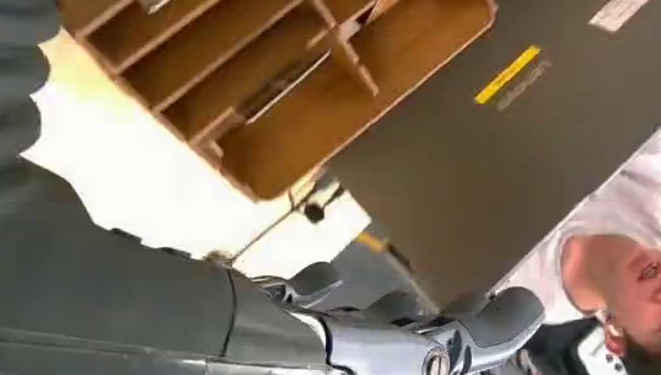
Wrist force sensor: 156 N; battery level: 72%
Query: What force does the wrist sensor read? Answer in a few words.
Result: 156 N
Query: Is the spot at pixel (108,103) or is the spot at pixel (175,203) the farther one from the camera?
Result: The spot at pixel (175,203)
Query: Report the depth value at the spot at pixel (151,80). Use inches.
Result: Approximately 11.3 in
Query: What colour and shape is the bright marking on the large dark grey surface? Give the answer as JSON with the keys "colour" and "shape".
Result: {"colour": "yellow", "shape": "narrow strip"}
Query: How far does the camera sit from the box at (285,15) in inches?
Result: Approximately 12.0 in
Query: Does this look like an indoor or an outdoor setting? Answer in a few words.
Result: An indoor setting
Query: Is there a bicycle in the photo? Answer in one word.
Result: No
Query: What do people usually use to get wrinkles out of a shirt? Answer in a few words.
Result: A clothes iron
